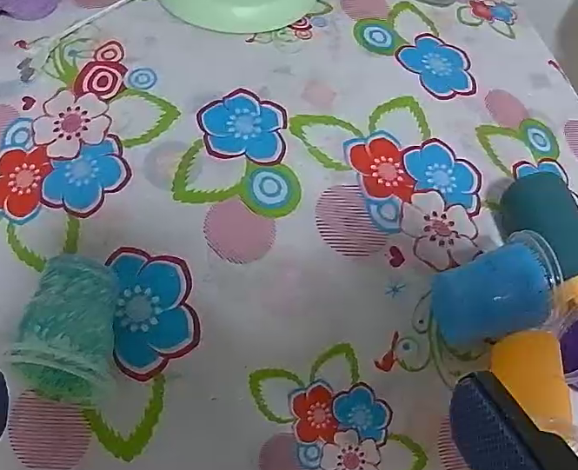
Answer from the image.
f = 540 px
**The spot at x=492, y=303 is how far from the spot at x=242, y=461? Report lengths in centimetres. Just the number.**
19.4

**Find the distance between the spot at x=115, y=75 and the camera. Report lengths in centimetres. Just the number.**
45.4

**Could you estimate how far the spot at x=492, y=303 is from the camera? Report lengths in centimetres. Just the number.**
34.1

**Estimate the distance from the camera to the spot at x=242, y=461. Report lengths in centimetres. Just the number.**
32.2

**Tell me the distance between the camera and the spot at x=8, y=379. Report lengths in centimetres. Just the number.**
31.9

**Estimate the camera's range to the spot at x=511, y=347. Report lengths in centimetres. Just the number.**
34.1

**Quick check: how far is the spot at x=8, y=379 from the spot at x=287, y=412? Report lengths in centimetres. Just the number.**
19.1

